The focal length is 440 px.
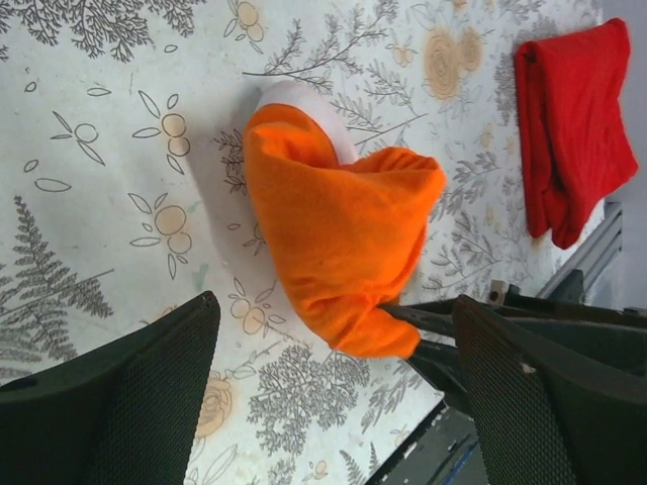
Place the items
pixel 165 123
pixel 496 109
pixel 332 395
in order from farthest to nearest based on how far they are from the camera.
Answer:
pixel 496 109 → pixel 332 395 → pixel 165 123

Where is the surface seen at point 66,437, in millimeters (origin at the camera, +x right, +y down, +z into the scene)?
(-40, 31, 69)

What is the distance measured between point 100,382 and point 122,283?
91mm

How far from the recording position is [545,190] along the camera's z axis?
0.39 m

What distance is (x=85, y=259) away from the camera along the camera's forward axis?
15.4 cm

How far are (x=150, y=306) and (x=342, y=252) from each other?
7.8 cm

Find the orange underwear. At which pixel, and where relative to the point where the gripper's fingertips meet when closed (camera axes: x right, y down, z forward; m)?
(342,244), offset (0.002, -0.020, 0.004)

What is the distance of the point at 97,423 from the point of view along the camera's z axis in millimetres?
78

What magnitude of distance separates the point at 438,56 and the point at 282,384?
0.748 ft

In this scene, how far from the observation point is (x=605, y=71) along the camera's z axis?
1.424ft

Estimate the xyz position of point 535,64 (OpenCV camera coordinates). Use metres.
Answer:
(0.177, -0.149, 0.353)

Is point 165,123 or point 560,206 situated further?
point 560,206

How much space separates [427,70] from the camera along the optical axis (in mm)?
279

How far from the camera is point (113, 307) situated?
161 mm

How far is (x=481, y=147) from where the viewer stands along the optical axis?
33.5 cm

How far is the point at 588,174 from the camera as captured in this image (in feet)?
1.40

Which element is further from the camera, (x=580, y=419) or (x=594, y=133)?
(x=594, y=133)

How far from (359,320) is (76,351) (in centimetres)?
10.2
